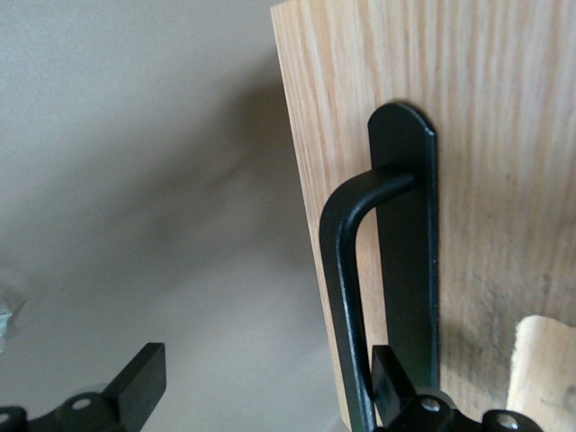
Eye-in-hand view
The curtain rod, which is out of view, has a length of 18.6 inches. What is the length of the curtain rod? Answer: 18.6 inches.
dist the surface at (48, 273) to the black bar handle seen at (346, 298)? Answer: 296 millimetres
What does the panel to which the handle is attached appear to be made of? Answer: Wood.
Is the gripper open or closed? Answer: The gripper is open.
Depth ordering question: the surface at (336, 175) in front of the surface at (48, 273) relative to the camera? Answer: yes
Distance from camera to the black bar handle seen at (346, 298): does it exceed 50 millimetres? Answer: yes
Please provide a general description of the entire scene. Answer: A black pull handle with a rounded backing plate is mounted on a light-coloured panel with a visible grain. Two black gripper fingers enter from the lower edge of the view, one of them beside the handle. A plain grey surface with a soft shadow fills the left side.
